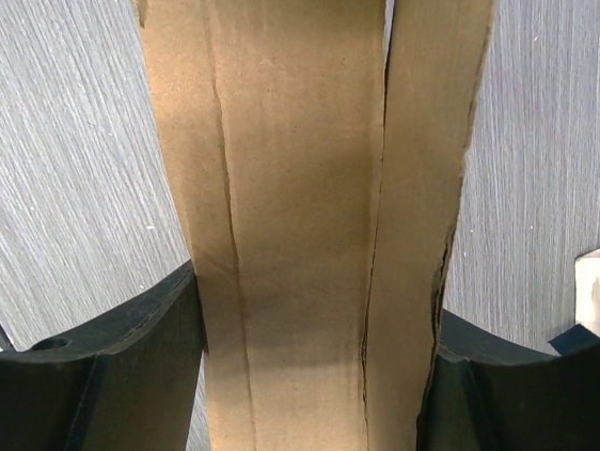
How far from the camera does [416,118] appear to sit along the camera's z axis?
0.09 metres

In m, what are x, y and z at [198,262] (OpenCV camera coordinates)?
(-0.029, 0.011, 0.120)

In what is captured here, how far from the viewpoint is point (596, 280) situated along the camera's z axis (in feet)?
1.25

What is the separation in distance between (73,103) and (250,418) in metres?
0.23

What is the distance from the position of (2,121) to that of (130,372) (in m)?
0.26

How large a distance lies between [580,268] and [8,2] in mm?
485

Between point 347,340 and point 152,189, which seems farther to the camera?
point 152,189

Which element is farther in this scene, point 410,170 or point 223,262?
point 223,262

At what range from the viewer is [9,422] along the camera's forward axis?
4.8 cm

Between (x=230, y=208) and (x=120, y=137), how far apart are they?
198 millimetres

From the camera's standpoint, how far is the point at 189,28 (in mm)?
95

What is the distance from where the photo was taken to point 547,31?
0.30 metres

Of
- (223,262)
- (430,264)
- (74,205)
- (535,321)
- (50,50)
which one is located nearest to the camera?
(430,264)

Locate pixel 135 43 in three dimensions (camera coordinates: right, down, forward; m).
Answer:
(-0.103, -0.114, 0.257)

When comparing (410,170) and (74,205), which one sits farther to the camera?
(74,205)

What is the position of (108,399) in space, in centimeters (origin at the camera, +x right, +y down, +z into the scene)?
(-3.0, 2.7, 6.5)

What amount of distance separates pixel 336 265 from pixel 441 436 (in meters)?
0.06

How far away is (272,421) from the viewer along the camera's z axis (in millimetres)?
145

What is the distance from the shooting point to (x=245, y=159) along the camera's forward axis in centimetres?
10.9

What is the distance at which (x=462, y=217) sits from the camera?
1.142ft

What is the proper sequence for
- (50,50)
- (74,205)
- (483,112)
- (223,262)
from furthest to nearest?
(483,112) > (74,205) > (50,50) > (223,262)

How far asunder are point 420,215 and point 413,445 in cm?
4.7

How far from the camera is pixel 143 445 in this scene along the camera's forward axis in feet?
0.27
